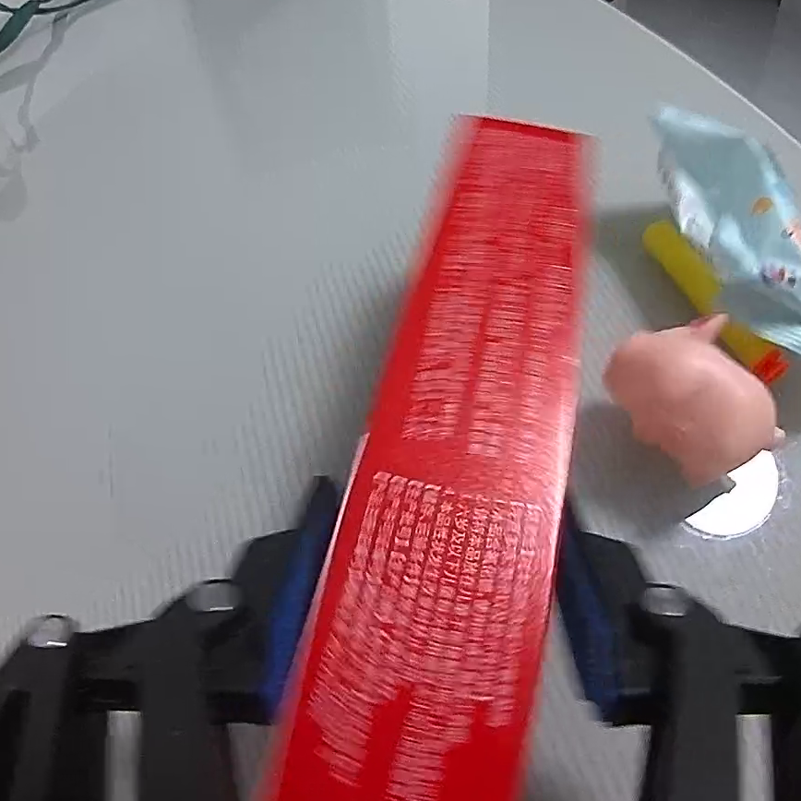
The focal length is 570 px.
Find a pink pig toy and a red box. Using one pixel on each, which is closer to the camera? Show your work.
Pink pig toy: pixel (693, 403), depth: about 12.7 cm
Red box: pixel (400, 733), depth: about 6.6 cm
Depths: 6.6 < 12.7
Closer: red box
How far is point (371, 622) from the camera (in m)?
0.077
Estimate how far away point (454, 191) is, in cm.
13.4
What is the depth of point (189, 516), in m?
0.143
